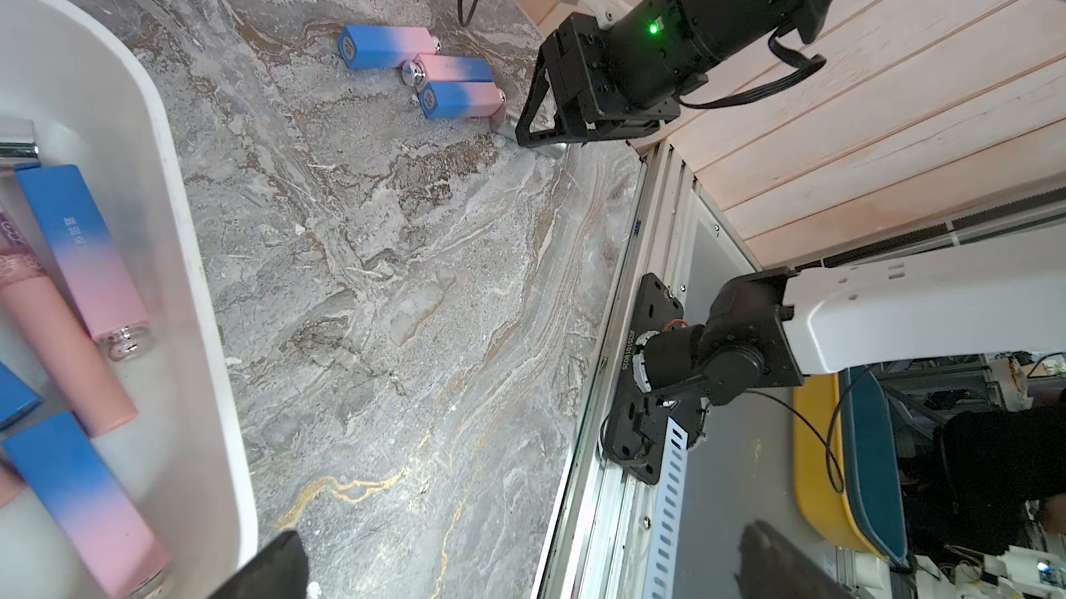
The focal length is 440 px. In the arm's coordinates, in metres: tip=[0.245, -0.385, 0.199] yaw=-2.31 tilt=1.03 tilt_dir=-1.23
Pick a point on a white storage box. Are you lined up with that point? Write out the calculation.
White storage box: at (4, 51)
Spot straight below the gripper: (304, 509)
Gap right in the image ~ -0.148 m
Gap up in the image ~ 0.156 m
Image right, in the arm's axes = (cos(yaw), sin(yaw)) = (cos(-2.31), sin(-2.31)) = (-0.674, -0.739)
Image up, in the arm's axes = (-sin(yaw), cos(yaw)) = (0.739, -0.674)
Move = gap right * image right + gap up * image up = -0.148 * (-0.674, -0.739) + 0.156 * (0.739, -0.674) = (0.215, 0.004) m
New position = tip + move = (0.245, -0.385) + (0.215, 0.004) = (0.460, -0.381) m
Length of the move = sqrt(0.215**2 + 0.004**2) = 0.215 m
Lined up (within 0.02 m)? 0.215 >= 0.02, so no
